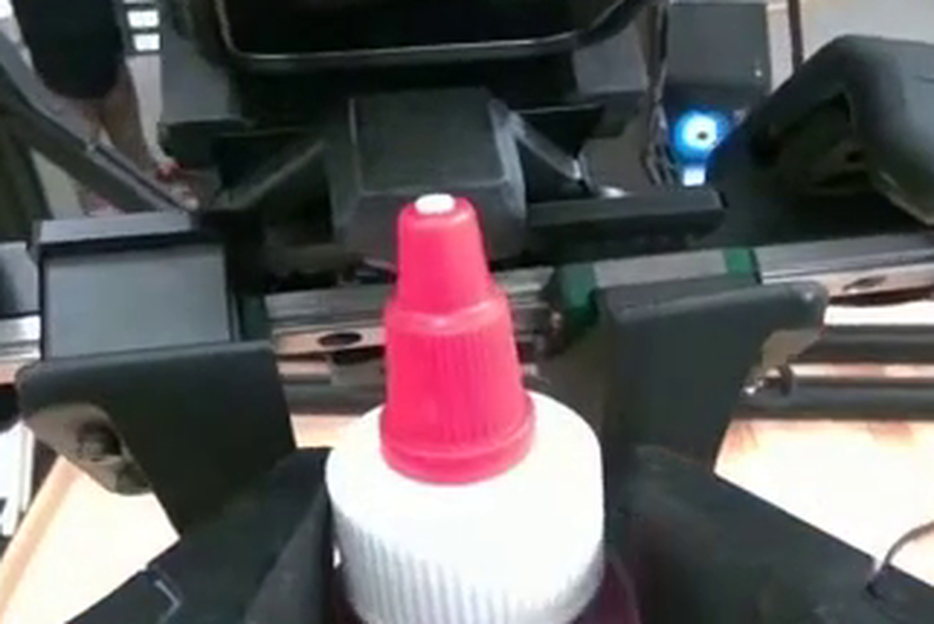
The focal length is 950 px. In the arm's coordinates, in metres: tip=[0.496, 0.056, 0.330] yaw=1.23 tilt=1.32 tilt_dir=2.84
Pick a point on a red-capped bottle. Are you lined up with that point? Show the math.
Red-capped bottle: at (471, 587)
Where the gripper would land if it went straight down: (502, 495)
Offset right in the picture ~ -0.003 m
Offset up in the picture ~ -0.023 m
Picture right, in the arm's axes = (cos(yaw), sin(yaw)) = (cos(1.23), sin(1.23)) = (0.334, 0.942)
Picture up, in the arm's axes = (-sin(yaw), cos(yaw)) = (-0.942, 0.334)
Move = offset right * picture right + offset up * picture up = -0.003 * (0.334, 0.942) + (-0.023) * (-0.942, 0.334) = (0.021, -0.011) m
Target = tip + move = (0.496, 0.056) + (0.021, -0.011) = (0.517, 0.045) m
Length of the move = sqrt(0.021**2 + (-0.011)**2) = 0.024 m
Lined up (within 0.02 m)? 0.024 >= 0.02, so no
